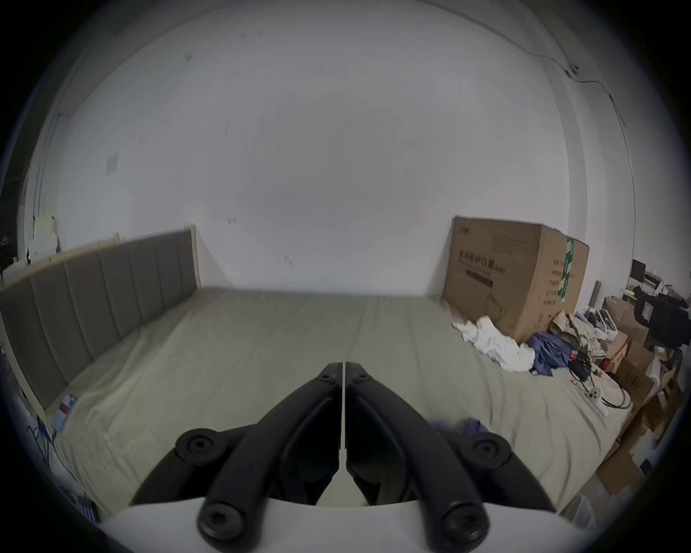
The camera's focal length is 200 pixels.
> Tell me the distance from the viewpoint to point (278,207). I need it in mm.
995 mm
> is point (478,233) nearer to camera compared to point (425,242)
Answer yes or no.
yes
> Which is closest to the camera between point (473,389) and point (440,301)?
point (473,389)
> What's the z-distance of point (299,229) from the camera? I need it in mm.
1035 mm
